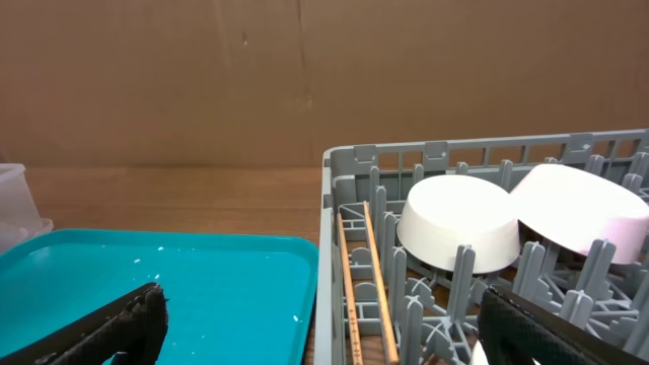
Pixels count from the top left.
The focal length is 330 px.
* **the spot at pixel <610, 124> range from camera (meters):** 0.526
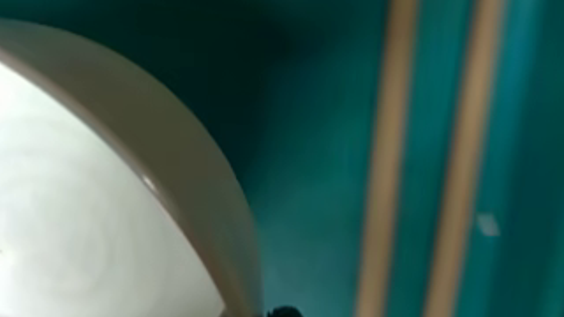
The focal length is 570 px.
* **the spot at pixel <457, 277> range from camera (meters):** 0.156
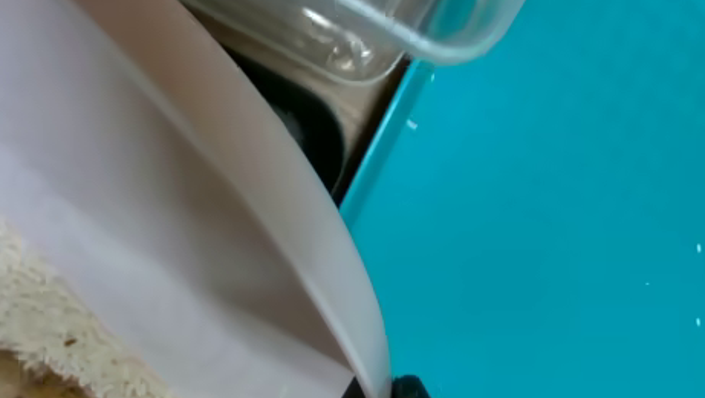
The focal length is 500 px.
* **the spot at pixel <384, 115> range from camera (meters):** 0.229
